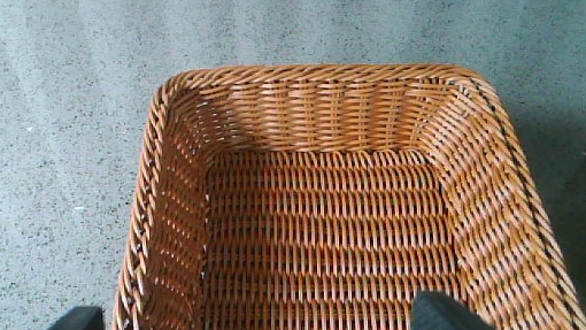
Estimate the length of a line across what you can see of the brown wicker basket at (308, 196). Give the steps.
Physical size ≈ 24.3 cm
Edge pixels: (119, 279), (566, 276)
Size in pixels = √((566 − 119)² + (279 − 276)²) = 447 px
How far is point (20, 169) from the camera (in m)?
0.442
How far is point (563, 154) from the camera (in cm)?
45.2
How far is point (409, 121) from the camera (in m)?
0.428
